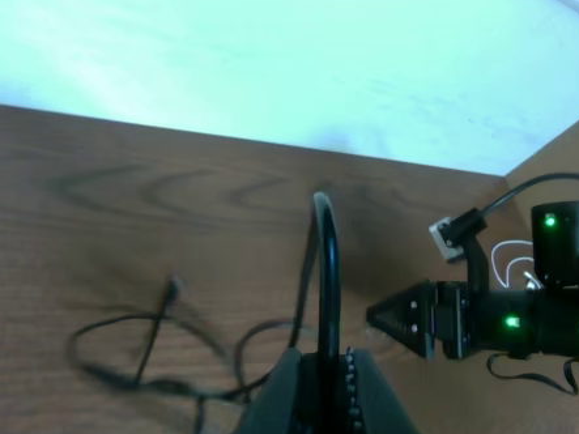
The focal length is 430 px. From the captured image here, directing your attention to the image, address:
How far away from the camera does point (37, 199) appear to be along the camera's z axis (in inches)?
18.24

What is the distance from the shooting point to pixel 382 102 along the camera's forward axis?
2.086 feet

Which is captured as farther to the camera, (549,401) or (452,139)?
(452,139)

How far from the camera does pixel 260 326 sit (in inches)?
19.73

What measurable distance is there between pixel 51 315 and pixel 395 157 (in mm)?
592

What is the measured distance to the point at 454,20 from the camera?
524 millimetres

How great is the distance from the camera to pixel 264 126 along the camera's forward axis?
0.63 meters

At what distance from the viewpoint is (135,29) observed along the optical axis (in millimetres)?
453

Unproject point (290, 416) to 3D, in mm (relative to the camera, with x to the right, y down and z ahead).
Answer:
(0, 31, 65)

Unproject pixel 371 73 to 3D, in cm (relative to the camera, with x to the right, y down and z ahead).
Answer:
(11.4, -19.7, 57.8)

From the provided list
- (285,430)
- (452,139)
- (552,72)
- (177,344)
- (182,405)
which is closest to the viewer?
(285,430)

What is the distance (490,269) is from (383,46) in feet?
1.51

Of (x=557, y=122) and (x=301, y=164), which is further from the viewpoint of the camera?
(x=557, y=122)

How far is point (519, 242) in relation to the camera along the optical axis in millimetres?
851

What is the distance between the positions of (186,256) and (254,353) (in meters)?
0.14

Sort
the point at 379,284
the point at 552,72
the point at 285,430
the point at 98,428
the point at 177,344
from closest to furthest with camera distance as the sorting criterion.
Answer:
the point at 285,430 < the point at 98,428 < the point at 177,344 < the point at 379,284 < the point at 552,72

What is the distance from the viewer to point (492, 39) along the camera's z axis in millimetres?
567

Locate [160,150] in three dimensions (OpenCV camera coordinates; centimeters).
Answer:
(-16.5, -8.5, 56.4)

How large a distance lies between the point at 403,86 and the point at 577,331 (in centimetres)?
42.3

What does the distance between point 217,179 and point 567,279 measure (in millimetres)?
425

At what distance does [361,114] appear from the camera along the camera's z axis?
65.0 centimetres

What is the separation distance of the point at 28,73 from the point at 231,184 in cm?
25.3

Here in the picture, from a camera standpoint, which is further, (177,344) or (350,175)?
(350,175)
